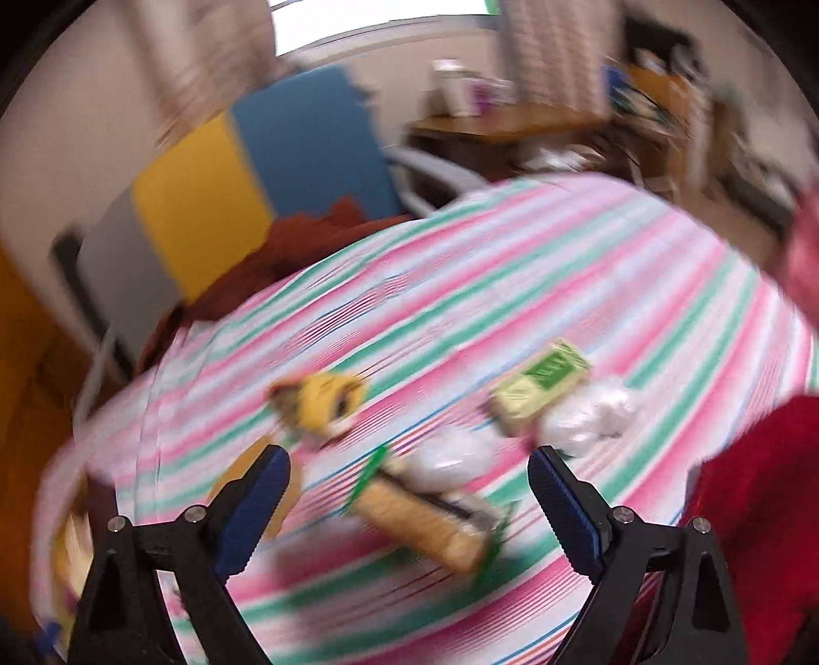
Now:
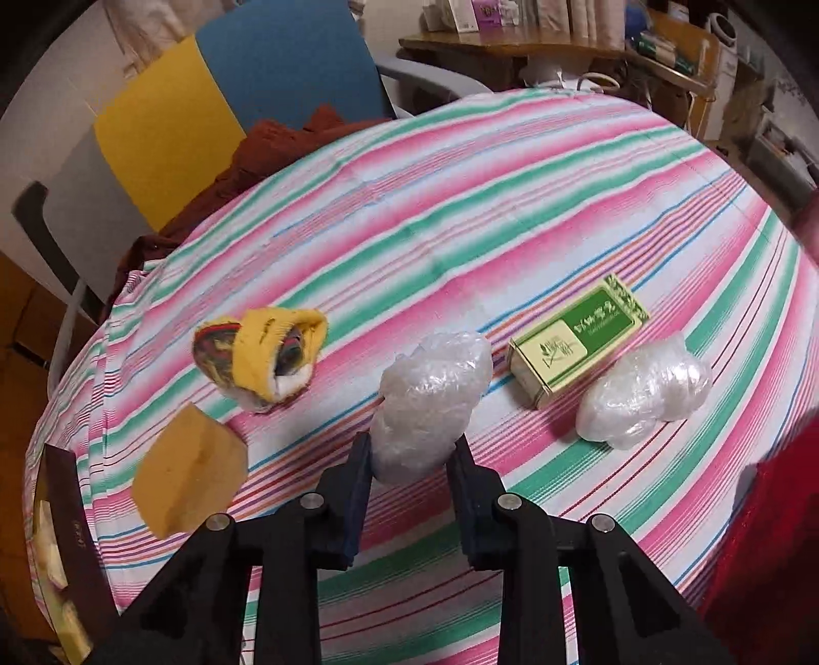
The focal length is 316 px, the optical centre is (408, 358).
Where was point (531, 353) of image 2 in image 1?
[506, 398]
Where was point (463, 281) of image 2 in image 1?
[463, 354]
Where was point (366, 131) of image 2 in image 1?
[385, 230]
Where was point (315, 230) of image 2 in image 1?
[350, 316]
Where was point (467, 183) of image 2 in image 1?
[465, 278]
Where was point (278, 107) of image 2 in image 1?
[303, 193]
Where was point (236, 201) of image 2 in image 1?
[278, 285]
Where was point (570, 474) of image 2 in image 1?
hidden
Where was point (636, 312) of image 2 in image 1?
[580, 364]
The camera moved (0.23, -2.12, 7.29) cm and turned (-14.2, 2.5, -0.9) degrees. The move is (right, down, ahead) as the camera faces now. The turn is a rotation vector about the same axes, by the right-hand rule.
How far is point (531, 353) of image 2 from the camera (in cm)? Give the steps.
Same point in image 1: (506, 398)
Lens distortion: small
With the camera's turn undone = (506, 398) rotated by (14.2, -2.5, 0.9) degrees = (491, 321)
Disparity in x = 491 − 531 = -40 px
Pixels from centre = 491 − 408 = 83 px
Depth = (focal length × move right − pixels from centre × move ahead) ÷ disparity = (316 × 0.23 − 83 × 7.29) ÷ (-40) = (72.68 − 605.07) ÷ (-40) = -532.39 ÷ (-40) = 13.3 cm
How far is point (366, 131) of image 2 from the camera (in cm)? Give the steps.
Same point in image 1: (385, 230)
Lens distortion: too large to triangulate
Depth ≈ 28.1 cm
